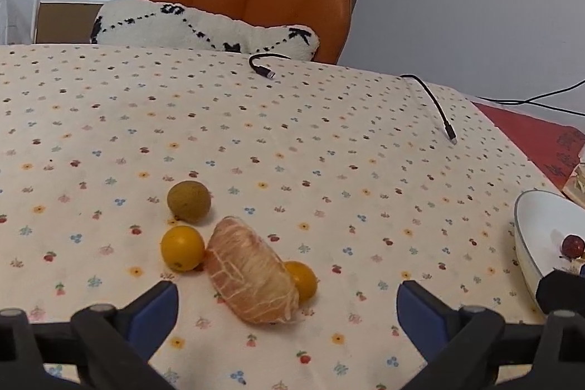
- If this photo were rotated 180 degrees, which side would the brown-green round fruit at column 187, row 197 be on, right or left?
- right
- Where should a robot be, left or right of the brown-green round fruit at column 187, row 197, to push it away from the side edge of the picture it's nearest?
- left
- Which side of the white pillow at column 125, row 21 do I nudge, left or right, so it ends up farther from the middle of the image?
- right
